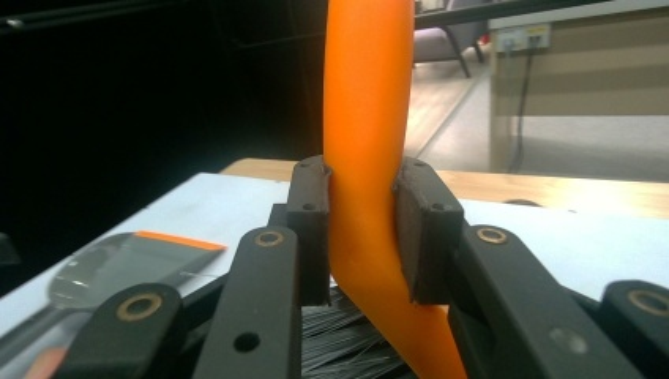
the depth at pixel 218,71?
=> 142.3 cm
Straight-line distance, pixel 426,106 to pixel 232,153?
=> 172.7 cm
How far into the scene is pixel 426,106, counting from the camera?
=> 269.0 cm
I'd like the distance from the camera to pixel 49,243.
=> 96.4 cm
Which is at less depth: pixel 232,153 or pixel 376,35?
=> pixel 376,35
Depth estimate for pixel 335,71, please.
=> 8.9 cm
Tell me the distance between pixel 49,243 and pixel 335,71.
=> 120.5 cm
